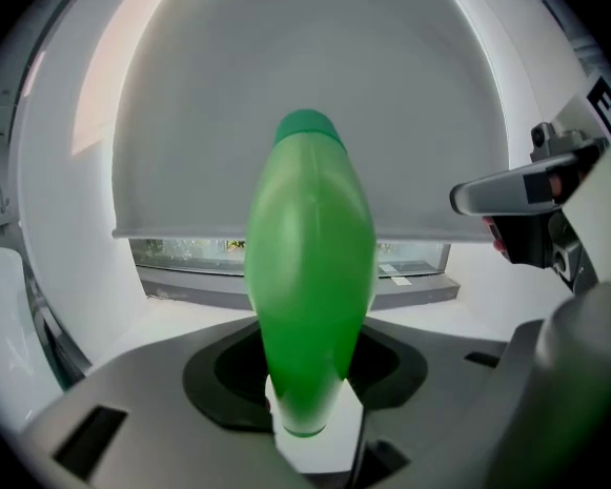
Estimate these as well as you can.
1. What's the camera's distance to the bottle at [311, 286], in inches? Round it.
About 2 inches from the camera.
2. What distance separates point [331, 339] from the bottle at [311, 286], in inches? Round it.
The distance is about 1 inch.
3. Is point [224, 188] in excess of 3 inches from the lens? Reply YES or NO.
YES
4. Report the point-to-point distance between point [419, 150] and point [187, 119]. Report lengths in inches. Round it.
I'd say 12 inches.
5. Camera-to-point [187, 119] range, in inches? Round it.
Around 6 inches.
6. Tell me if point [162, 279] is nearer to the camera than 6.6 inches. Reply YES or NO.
NO
